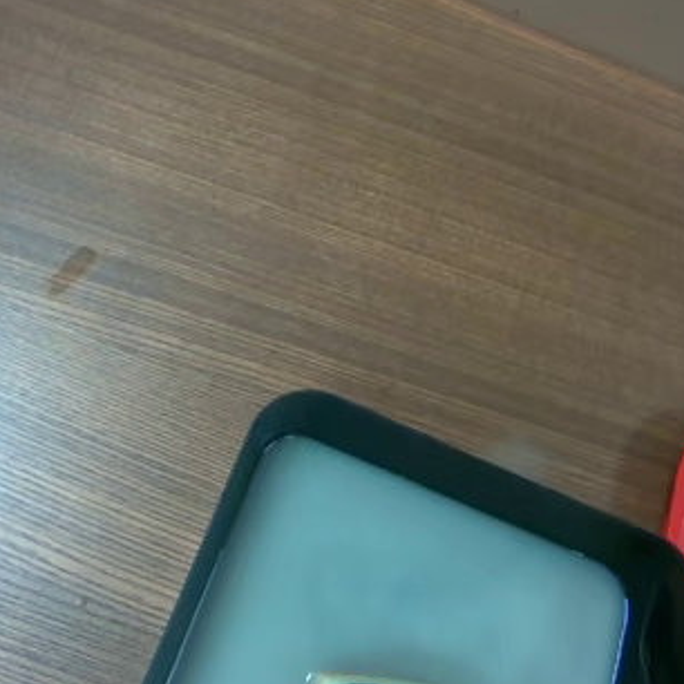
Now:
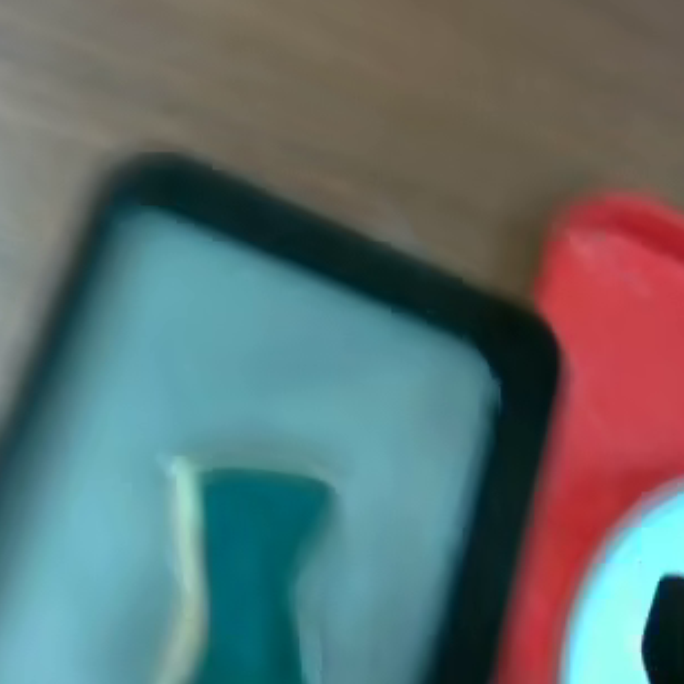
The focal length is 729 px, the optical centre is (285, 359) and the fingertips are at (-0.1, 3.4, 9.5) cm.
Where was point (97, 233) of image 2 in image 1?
[252, 460]
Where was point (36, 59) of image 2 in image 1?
[221, 310]
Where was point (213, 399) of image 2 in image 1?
[351, 614]
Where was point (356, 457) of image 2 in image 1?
[490, 676]
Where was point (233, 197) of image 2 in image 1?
[370, 428]
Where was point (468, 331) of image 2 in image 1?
[595, 552]
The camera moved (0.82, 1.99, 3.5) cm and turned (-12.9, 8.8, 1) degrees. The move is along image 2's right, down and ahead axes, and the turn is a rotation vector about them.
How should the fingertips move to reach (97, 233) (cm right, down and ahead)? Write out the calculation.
Same point in image 1: (252, 460)
Lens distortion: small
Corrected for the turn = (252, 460) rotated by (12.9, -8.8, -1) degrees = (139, 297)
Disparity in y = 297 - 233 = 64 px
Pixels from centre = 297 - 359 = -62 px
Depth = (focal length * move down - pixels from centre * move ahead) / disparity = (729 * 1.99 - (-62) * 3.5) / 64 = (1450.71 - (-217)) / 64 = 1667.71 / 64 = 26.1 cm
Right of the camera = (x - centre x) * depth / focal length = (97 - 285) * 26.1 / 729 = -6.7 cm
Down from the camera = (y - centre y) * depth / focal length = (233 - 359) * 26.1 / 729 = -4.5 cm
From the fingertips = (right, down, depth) - fingertips = (-6.7, -4.5, 26.1) - (-0.1, 3.4, 9.5) = (-6.6, -7.9, 16.6) cm
Would the fingertips close on that exact spot? no
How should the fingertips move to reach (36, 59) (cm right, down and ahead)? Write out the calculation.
Same point in image 1: (221, 310)
Lens distortion: small
Corrected for the turn = (221, 310) rotated by (12.9, -8.8, -1) degrees = (98, 138)
Disparity in y = 138 - 59 = 79 px
Pixels from centre = 138 - 359 = -221 px
Depth = (focal length * move down - pixels from centre * move ahead) / disparity = (729 * 1.99 - (-221) * 3.5) / 79 = (1450.71 - (-773.5)) / 79 = 2224.21 / 79 = 28.2 cm
Right of the camera: about -9.7 cm
Down from the camera: about -11.7 cm
From the fingertips = (right, down, depth) - fingertips = (-9.7, -11.7, 28.2) - (-0.1, 3.4, 9.5) = (-9.6, -15.1, 18.7) cm
Would the fingertips close on that exact spot? no
